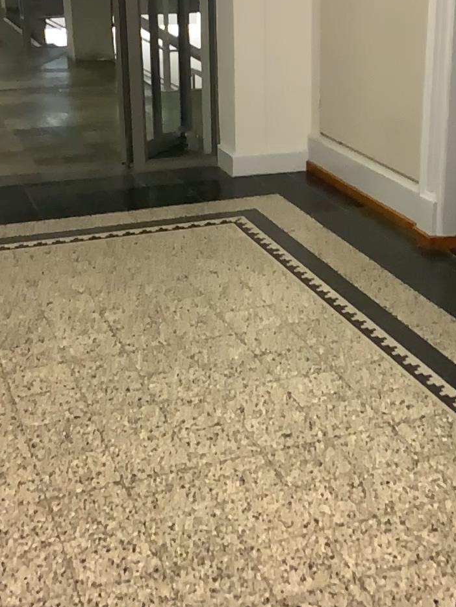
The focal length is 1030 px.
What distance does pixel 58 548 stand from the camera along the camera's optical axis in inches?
101

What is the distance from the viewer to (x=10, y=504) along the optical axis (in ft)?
8.97

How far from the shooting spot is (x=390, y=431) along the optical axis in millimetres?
3042

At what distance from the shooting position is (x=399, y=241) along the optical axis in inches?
178

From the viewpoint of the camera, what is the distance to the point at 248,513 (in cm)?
267

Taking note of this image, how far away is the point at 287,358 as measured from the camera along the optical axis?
11.6 feet

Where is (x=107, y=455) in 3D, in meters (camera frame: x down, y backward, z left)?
(0.42, -2.95, 0.33)

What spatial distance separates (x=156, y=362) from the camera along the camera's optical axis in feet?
11.5

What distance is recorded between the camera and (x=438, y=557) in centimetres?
247

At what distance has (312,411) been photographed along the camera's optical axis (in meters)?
3.17
